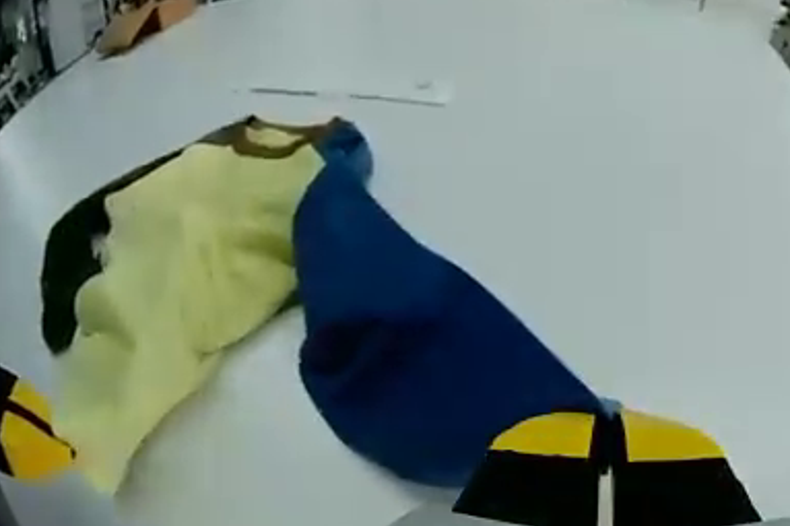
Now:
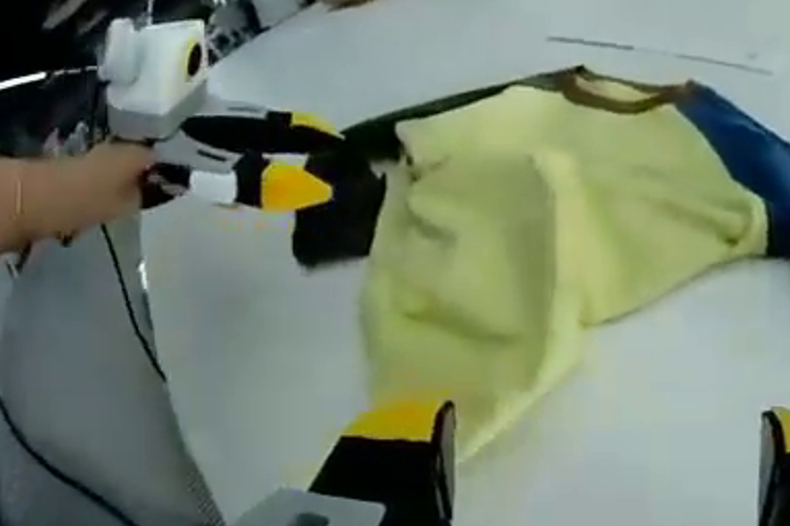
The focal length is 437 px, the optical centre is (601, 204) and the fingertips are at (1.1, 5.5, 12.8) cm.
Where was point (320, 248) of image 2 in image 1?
[57, 328]
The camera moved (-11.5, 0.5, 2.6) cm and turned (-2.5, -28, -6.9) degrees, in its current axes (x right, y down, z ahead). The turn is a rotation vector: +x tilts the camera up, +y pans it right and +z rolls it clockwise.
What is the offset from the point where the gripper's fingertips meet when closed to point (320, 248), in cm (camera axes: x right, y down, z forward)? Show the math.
Match in image 1: (57, 328)
Lens distortion: too large to triangulate
Estimated depth ~ 27.4 cm
Right of the camera ~ -20.7 cm
Down from the camera ~ 3.3 cm
Offset = (right, down, depth) - fingertips = (-20.7, 3.3, 27.4) - (1.1, 5.5, 12.8) = (-21.8, -2.2, 14.6) cm
Between the fingers? no
